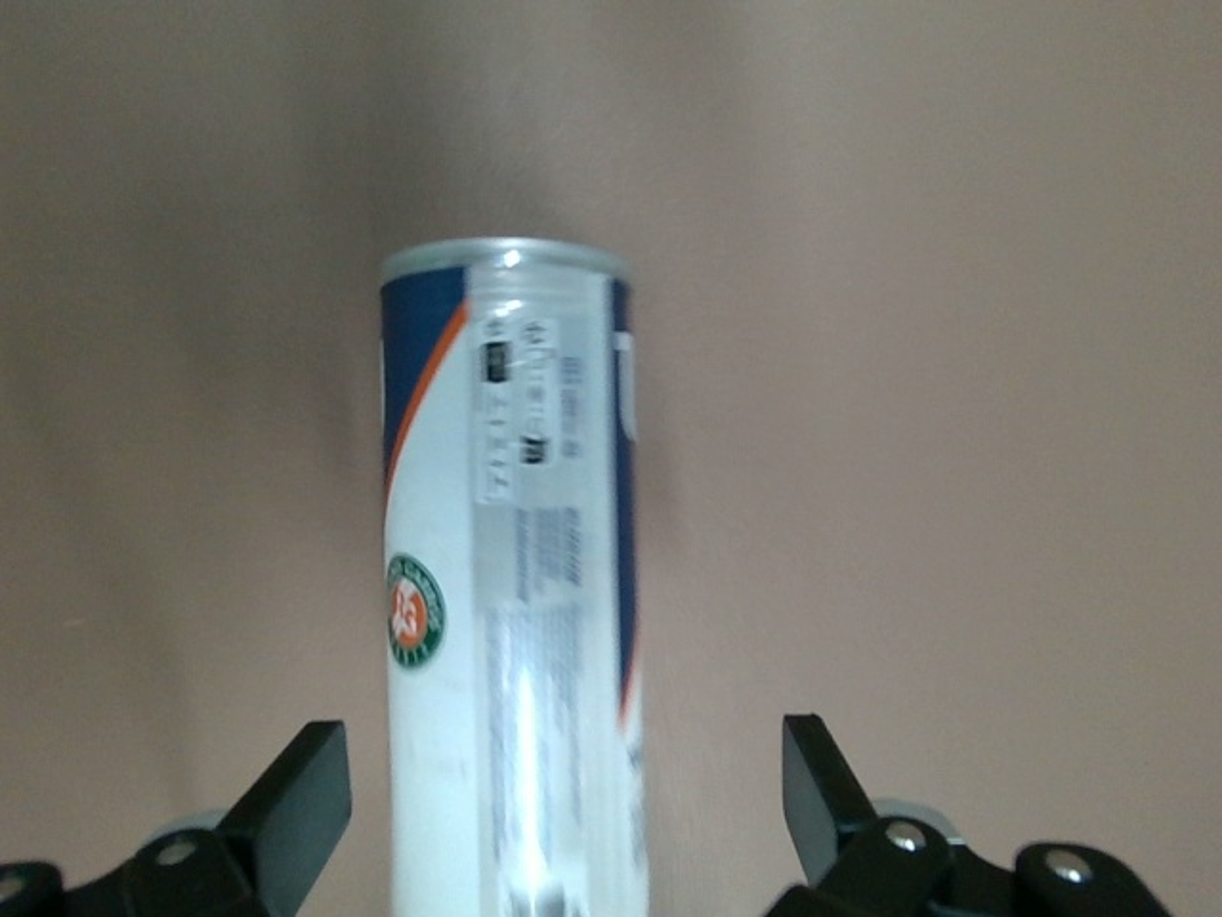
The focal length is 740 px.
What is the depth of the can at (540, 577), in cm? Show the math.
Actual size: about 6.0 cm
Endpoints: (387, 581), (633, 576)
Size in pixels = sqrt((633 - 387)^2 + (581 - 576)^2) = 246 px
Depth = focal length * actual size / size in pixels = 740 * 6.0 / 246 = 18.0 cm
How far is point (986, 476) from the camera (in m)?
0.283
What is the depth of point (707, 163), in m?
0.270
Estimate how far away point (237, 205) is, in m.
0.249
